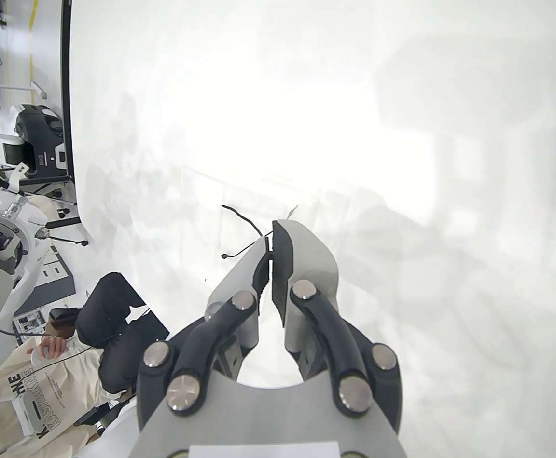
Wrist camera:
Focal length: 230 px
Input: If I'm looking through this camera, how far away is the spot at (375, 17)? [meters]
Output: Roughly 0.111 meters.
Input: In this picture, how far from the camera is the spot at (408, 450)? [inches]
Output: About 6.8 inches from the camera.
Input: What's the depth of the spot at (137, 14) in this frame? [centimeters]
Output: Somewhere near 20.9 centimeters.
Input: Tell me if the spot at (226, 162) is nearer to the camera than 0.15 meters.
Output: No
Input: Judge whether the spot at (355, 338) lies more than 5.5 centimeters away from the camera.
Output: Yes
